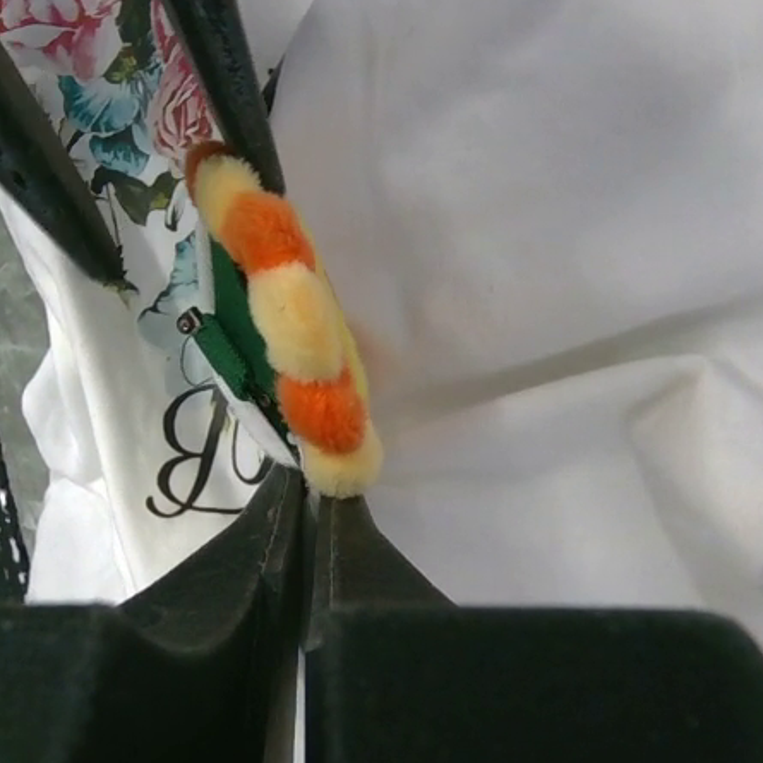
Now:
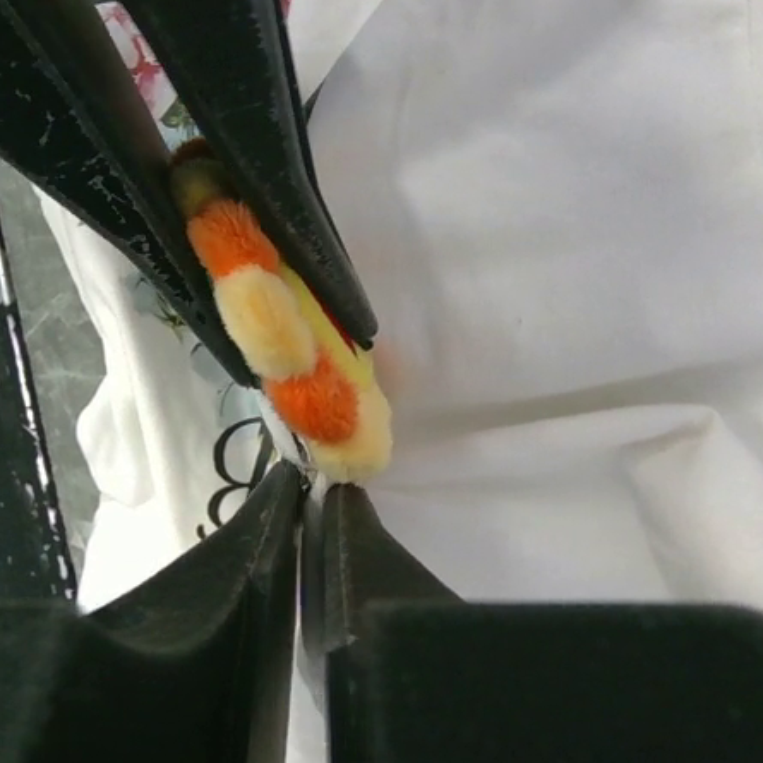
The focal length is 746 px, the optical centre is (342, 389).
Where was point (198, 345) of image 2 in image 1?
[146, 312]
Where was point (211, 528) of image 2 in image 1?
[166, 504]
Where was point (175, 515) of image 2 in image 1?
[123, 487]
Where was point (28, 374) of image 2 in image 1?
out of view
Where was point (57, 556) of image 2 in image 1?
[9, 539]
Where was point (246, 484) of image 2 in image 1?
[197, 454]
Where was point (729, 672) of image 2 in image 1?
on the gripper
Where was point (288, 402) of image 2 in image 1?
moved
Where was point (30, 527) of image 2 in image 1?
out of view
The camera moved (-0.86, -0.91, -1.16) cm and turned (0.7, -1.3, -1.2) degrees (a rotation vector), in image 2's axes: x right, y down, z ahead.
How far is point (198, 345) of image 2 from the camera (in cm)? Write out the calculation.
Match in image 1: (146, 312)
Lens distortion: small
Without the rotation = (146, 312) rotated by (-0.7, 1.3, 1.2) degrees = (166, 318)
Parallax in x = 166 - 198 = -32 px
Pixels from centre = 166 - 342 = -176 px
Depth = (focal length * move right - pixels from centre * move ahead) / parallax = (746 * (-0.86) - (-176) * (-1.16)) / (-32) = (-641.56 - 204.16) / (-32) = -845.72 / (-32) = 26.4 cm
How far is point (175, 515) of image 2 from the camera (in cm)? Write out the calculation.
Match in image 1: (123, 487)
Lens distortion: small
Without the rotation = (123, 487) rotated by (-0.7, 1.3, 1.2) degrees = (139, 491)
Parallax in x = 139 - 175 = -36 px
Pixels from centre = 139 - 342 = -203 px
Depth = (focal length * move right - pixels from centre * move ahead) / parallax = (746 * (-0.86) - (-203) * (-1.16)) / (-36) = (-641.56 - 235.48) / (-36) = -877.04 / (-36) = 24.4 cm
